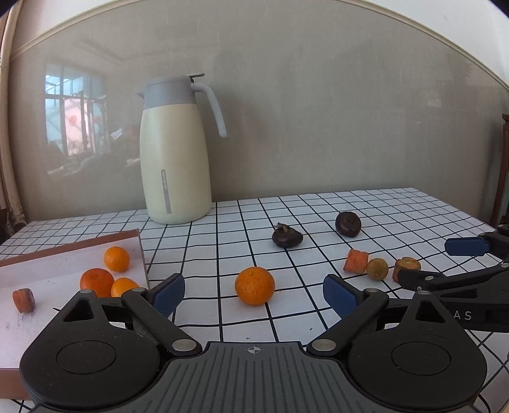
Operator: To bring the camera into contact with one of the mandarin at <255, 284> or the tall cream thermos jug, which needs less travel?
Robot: the mandarin
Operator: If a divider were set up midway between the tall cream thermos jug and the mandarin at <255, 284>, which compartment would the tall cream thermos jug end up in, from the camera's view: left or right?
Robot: left
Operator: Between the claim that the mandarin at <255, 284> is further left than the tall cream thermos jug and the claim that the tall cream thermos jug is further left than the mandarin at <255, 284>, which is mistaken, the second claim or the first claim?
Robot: the first claim
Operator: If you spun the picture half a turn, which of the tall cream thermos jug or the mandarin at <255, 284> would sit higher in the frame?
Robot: the mandarin
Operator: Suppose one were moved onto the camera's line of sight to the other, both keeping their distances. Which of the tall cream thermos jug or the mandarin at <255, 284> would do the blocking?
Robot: the mandarin
